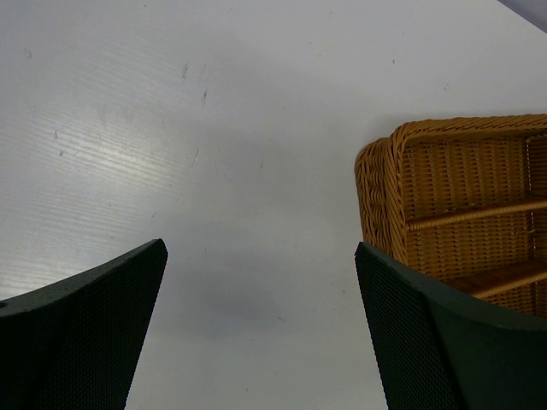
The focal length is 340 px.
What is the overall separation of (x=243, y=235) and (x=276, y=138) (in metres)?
0.102

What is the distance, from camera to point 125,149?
0.289 meters

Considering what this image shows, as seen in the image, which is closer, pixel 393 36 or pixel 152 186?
pixel 152 186

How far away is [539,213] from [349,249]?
28.4 cm

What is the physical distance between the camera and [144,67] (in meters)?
0.293

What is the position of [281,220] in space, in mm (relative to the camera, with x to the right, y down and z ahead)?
(9, 14, 340)

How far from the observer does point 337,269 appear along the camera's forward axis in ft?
1.189

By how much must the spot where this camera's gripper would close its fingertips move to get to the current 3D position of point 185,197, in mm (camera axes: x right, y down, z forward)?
(-74, -26, 158)

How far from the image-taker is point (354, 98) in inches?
14.32

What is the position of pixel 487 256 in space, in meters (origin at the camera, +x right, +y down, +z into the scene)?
(0.279, 0.064, 0.430)

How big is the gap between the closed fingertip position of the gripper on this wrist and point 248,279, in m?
0.189

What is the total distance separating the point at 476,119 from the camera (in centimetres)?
34.9

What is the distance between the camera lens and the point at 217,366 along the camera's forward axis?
1.052ft

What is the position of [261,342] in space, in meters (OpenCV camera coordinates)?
(-0.011, 0.137, 0.335)

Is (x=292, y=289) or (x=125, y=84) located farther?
(x=292, y=289)

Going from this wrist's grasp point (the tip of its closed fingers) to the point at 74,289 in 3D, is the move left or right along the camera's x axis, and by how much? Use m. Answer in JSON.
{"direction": "left", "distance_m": 0.047}

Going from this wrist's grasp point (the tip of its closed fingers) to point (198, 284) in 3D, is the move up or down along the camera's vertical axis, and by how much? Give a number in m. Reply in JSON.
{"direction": "down", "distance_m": 0.055}

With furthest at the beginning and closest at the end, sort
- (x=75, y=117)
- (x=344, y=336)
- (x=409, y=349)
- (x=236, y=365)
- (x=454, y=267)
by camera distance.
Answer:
(x=454, y=267)
(x=344, y=336)
(x=236, y=365)
(x=75, y=117)
(x=409, y=349)

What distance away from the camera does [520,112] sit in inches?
17.69

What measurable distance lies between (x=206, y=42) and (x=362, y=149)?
193 millimetres

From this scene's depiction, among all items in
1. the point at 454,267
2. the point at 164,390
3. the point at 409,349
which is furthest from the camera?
the point at 454,267

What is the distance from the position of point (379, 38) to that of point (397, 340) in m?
0.364

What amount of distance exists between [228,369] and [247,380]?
24 mm

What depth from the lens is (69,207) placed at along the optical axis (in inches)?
10.87

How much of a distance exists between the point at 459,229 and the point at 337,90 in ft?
0.755

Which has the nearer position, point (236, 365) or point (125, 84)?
point (125, 84)

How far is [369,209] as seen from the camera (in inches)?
13.90
